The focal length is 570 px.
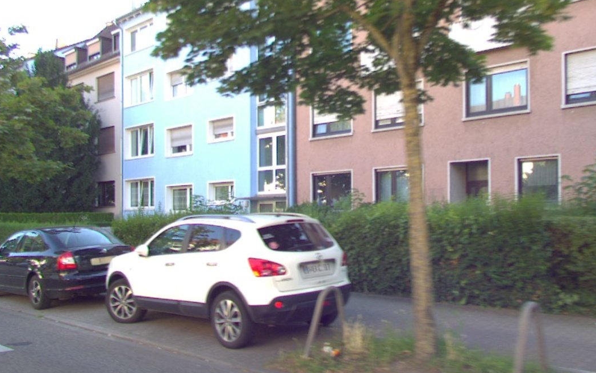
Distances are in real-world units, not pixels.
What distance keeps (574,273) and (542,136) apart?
25.9ft

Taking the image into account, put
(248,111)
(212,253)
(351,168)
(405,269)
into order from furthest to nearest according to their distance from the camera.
(248,111)
(351,168)
(405,269)
(212,253)

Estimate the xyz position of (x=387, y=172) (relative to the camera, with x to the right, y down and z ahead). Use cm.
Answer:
(311, -47, 1951)

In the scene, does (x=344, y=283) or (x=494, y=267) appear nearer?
(x=344, y=283)

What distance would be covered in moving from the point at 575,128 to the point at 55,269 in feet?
43.2

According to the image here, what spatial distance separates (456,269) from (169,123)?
21.6 metres

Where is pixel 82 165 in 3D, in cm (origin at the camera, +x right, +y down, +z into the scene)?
(-1183, -111, 3175)

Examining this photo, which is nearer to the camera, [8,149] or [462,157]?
[8,149]

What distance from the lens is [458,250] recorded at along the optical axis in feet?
30.0

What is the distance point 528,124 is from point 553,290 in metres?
8.72

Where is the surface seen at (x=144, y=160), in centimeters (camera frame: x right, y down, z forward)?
(-809, -130, 3047)

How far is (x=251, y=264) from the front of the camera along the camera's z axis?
264 inches

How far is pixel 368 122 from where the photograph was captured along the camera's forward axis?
2008 centimetres

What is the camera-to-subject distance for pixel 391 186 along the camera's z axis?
64.0 ft

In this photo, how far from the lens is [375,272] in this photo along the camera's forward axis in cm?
1030

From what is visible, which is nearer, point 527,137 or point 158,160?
point 527,137

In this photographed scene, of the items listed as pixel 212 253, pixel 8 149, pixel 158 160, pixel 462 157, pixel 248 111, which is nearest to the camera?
pixel 212 253

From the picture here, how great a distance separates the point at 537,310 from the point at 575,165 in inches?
315

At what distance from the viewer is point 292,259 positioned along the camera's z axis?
6.65 meters

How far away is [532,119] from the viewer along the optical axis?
52.5 feet

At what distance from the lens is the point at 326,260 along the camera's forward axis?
6.95 metres

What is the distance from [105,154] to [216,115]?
10.7 metres

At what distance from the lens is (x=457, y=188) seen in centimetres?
1801
